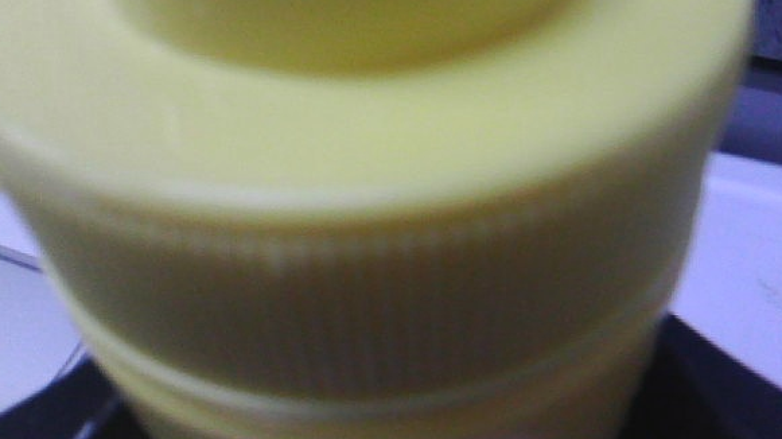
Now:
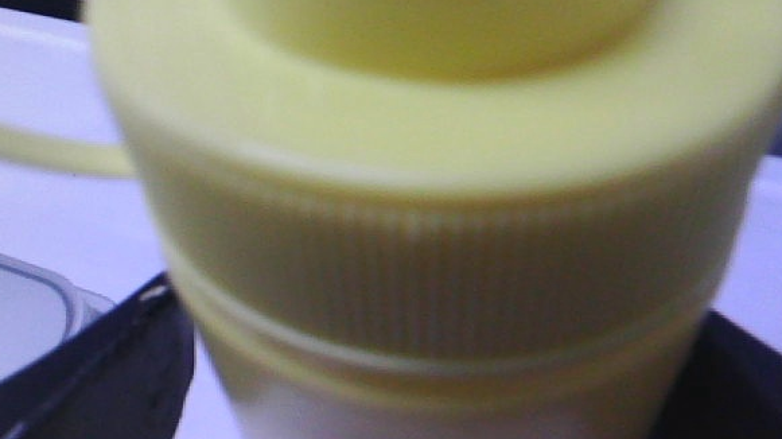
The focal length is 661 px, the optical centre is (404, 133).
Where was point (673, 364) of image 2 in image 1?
[627, 377]
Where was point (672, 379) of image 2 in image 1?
[627, 389]
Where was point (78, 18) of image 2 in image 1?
hidden
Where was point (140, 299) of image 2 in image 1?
on the gripper
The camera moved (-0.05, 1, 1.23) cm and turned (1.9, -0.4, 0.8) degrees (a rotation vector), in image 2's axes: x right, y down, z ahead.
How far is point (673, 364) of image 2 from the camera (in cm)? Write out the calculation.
Same point in image 1: (627, 377)
Lens distortion: small
Corrected for the turn = (627, 377) rotated by (-1.9, 0.4, -0.8) degrees = (639, 400)
Shift in y = 400 − 364 = 36 px
Pixels from centre = 400 − 133 = 267 px
Depth = (focal length × move down − pixels from centre × move ahead) ÷ shift = (661 × 1 − 267 × 1.23) ÷ 36 = (661 − 328.41) ÷ 36 = 332.59 ÷ 36 = 9.2 cm
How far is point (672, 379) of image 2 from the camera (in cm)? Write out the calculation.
Same point in image 1: (627, 389)
Lens distortion: small
Corrected for the turn = (627, 389) rotated by (-1.9, 0.4, -0.8) degrees = (639, 412)
Shift in x = 639 − 672 = -33 px
Pixels from centre = 639 − 404 = 235 px
Depth = (focal length × move right − pixels from centre × move ahead) ÷ shift = (661 × (-0.05) − 235 × 1.23) ÷ (-33) = (-33.05 − 289.05) ÷ (-33) = -322.1 ÷ (-33) = 9.8 cm
